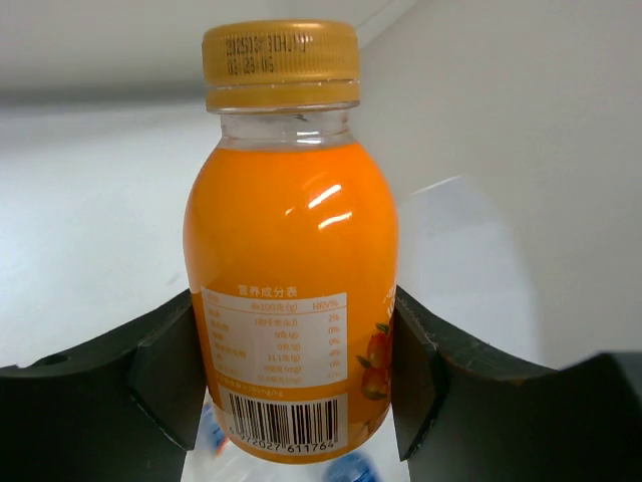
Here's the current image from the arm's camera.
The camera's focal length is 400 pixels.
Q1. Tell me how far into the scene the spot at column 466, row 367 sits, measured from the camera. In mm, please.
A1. The camera is 69 millimetres from the spot at column 466, row 367.

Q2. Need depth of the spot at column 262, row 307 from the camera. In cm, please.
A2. 9.4 centimetres.

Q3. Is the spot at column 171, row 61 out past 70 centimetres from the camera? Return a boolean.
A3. false

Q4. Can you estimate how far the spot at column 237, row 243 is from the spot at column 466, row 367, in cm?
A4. Close to 5.4 centimetres.

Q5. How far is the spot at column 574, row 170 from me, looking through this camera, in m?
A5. Looks like 0.555 metres.

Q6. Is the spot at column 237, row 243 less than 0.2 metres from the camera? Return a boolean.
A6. true

